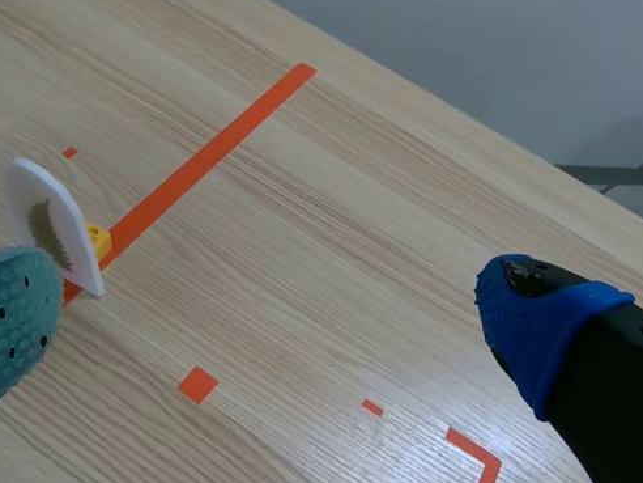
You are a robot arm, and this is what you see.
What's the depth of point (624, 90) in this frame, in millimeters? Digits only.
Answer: 1295
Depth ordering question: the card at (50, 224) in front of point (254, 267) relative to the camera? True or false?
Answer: true
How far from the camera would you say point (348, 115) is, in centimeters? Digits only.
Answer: 50.4
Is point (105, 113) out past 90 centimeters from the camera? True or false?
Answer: false
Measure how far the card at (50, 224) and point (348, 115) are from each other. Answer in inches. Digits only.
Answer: 11.9
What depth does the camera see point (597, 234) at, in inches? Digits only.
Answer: 19.6
